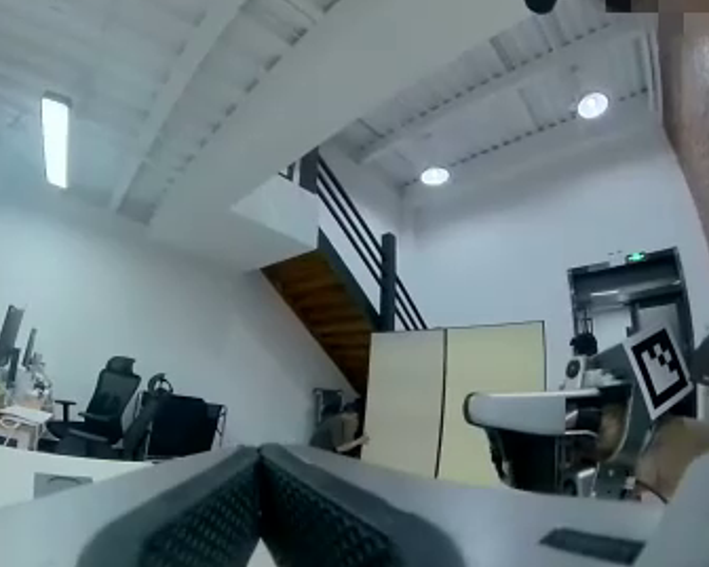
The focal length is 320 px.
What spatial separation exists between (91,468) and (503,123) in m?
8.698

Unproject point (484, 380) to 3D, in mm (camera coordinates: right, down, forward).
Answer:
(1499, 1080, 3601)

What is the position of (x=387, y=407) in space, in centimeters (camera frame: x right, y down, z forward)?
(48.1, 165.5, 421.1)

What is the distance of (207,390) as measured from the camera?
14.346 feet

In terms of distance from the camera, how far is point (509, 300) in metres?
6.924

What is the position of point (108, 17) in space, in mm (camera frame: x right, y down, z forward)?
(-1558, -1907, 1384)

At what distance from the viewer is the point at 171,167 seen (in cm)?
311.4

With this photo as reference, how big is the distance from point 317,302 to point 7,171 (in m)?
5.188

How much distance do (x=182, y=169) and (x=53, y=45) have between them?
73.81 inches

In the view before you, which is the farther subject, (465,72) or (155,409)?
(465,72)

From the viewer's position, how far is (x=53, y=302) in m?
2.801

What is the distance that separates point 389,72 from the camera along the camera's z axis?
1.677 metres

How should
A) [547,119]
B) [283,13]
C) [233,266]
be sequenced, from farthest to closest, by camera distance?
[547,119]
[233,266]
[283,13]

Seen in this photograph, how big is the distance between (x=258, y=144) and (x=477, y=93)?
561.7 centimetres

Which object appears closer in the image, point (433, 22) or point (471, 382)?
point (433, 22)

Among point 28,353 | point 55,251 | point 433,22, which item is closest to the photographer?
point 433,22

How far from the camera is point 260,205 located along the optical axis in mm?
3475

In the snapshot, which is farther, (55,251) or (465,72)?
(465,72)

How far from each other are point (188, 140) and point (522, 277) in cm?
680.3

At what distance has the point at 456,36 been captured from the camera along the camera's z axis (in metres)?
1.433

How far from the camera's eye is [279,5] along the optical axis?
1610 mm

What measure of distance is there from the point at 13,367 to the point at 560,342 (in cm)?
796.1

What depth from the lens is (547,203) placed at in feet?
22.516
